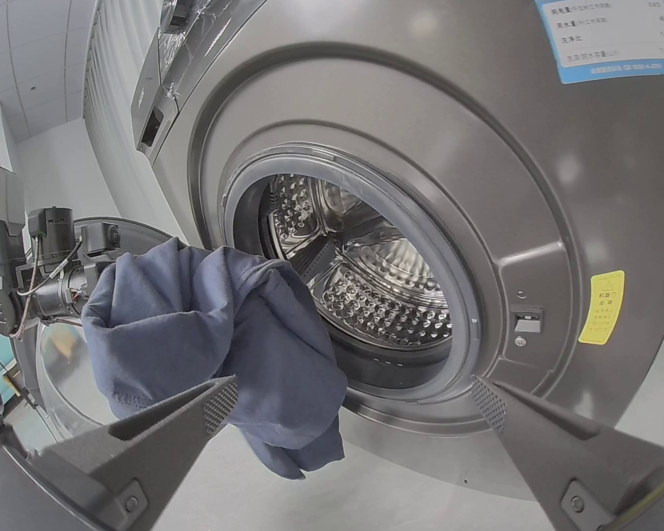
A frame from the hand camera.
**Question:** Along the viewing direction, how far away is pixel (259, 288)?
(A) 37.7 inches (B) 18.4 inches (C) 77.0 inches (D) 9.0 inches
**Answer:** D

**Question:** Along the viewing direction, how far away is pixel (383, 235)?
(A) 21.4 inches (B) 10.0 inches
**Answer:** A

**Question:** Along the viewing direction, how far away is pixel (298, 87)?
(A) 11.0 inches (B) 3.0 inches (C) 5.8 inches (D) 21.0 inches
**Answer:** C

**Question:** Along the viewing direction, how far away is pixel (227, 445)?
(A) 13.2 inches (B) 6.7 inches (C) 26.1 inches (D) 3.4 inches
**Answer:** C

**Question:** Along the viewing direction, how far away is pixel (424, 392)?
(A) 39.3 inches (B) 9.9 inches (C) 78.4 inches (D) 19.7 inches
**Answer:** B

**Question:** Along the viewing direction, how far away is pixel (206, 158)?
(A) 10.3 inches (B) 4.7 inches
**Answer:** A

